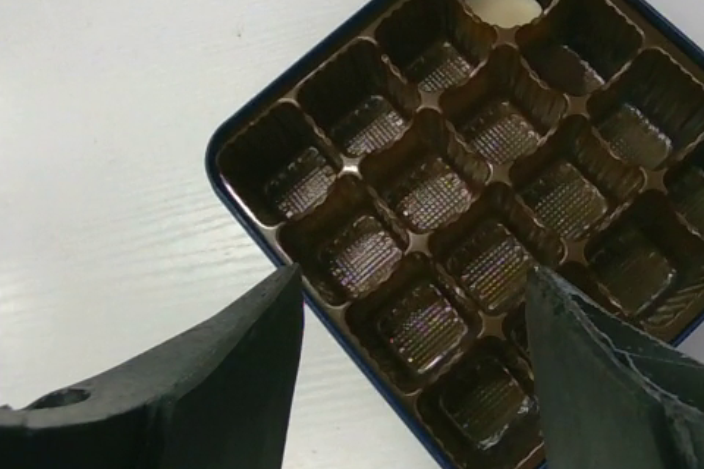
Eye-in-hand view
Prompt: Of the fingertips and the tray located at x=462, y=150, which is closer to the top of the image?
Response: The tray located at x=462, y=150 is nearer the top of the image than the fingertips.

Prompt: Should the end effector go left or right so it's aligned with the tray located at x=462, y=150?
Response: Right.

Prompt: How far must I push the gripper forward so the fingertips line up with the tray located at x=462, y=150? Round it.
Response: Estimated 0.11 m.

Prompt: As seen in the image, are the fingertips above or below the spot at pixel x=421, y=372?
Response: In the image, the fingertips are above the spot at pixel x=421, y=372.

